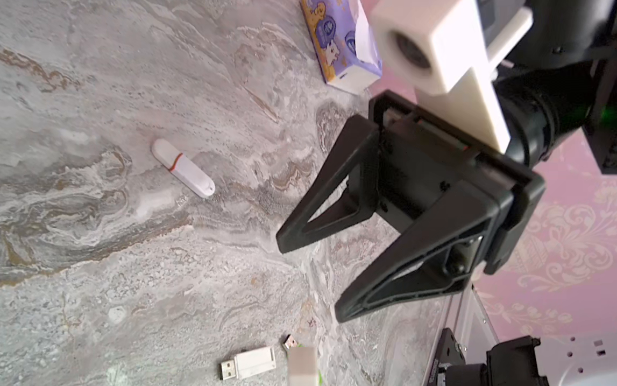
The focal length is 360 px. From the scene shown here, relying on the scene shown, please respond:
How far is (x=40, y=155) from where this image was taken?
22.4 cm

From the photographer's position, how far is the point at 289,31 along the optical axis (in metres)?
0.524

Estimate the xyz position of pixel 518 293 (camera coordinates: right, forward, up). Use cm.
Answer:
(43.7, 74.6, -19.8)

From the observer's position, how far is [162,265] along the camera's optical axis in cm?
26.0

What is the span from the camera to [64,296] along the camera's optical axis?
20.7cm

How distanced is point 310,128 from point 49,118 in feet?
0.987

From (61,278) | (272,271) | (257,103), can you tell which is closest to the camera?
(61,278)

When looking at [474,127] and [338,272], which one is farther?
[338,272]

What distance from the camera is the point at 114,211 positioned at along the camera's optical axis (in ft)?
0.809

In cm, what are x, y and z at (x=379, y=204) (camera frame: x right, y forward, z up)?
(4.6, 23.4, -0.7)

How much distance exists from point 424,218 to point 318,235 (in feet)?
0.217

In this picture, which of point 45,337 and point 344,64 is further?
point 344,64

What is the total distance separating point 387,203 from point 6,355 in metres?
0.221

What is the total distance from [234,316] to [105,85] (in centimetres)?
19.3

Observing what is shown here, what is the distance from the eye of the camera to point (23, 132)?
0.222 meters

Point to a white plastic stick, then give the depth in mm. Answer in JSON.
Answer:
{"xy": [256, 362], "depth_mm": 284}

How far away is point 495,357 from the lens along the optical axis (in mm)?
463

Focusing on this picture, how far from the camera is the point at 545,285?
71.7 cm
